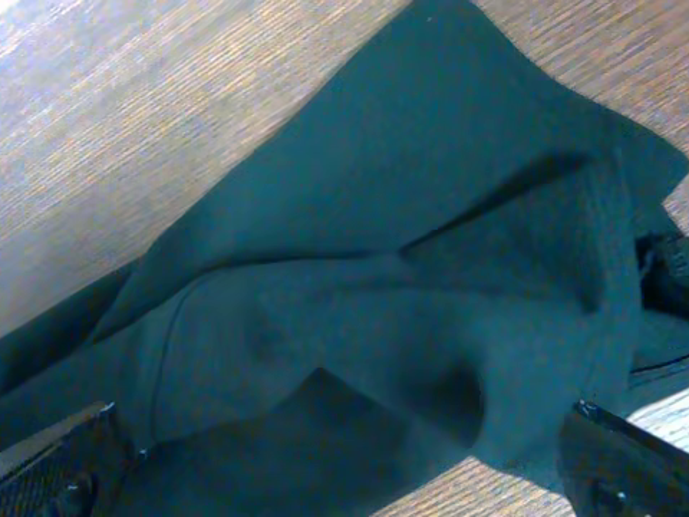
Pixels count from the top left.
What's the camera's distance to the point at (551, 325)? 15.0cm.
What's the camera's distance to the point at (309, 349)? 17.1cm.
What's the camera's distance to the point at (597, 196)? 15.8cm.
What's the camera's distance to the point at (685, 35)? 17.2cm.
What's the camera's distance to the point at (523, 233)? 16.3cm.
